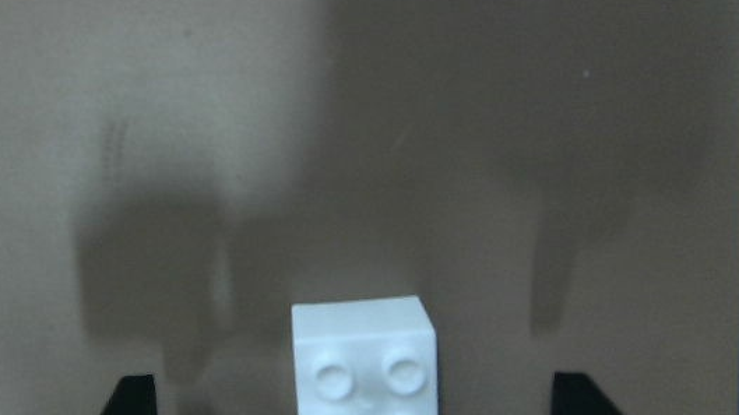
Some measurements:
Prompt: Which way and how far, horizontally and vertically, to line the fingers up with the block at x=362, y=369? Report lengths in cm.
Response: Right by 0.1 cm, up by 0.6 cm

